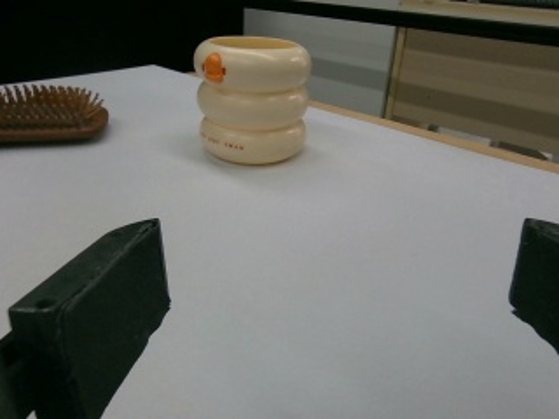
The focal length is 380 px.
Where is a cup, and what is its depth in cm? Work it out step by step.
Position in the image: (252, 98)
Edges: (198, 101), (308, 101)
Apparent size = 308 - 198 = 110 px
Actual size ≈ 9.7 cm
Distance from the camera = focal length · actual size / apparent size = 380 · 9.7 / 110 = 33.5 cm
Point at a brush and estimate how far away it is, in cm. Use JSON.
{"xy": [28, 112], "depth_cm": 36.5}
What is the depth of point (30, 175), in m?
0.306
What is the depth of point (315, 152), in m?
0.386
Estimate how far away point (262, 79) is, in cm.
30.6
